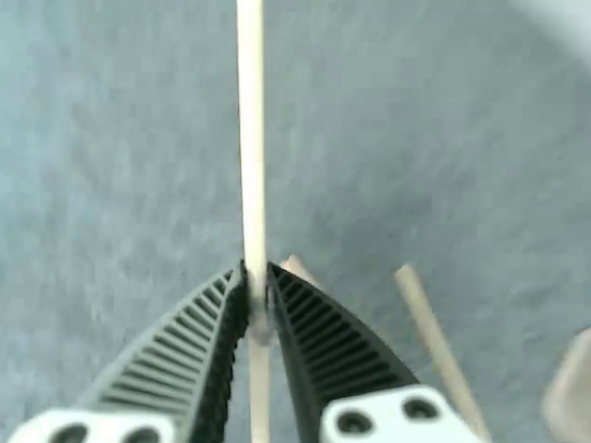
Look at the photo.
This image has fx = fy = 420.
From this vantage point, how far off is the wooden chopstick at (248, 138)? Answer: 0.118 m
Pixel (486, 223) — depth? Answer: 0.274 m
Distance between the wooden chopstick at (248, 138) and pixel (502, 153) please Answer: 0.223 m
I want to know how far pixel (571, 379) is from the camera. Answer: 0.267 m
Give me the difference in range between pixel (590, 78) and pixel (339, 200), the first being farther. Answer: 0.048 m
Find the depth of pixel (373, 79). Answer: 0.271 m
